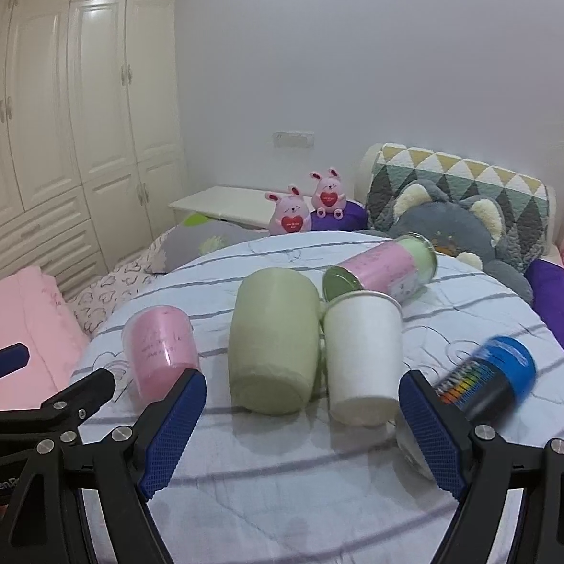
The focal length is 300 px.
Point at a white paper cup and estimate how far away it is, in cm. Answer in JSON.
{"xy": [363, 322], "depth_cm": 21.3}
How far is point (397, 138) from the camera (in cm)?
101.7
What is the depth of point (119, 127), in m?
1.283
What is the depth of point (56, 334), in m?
0.587
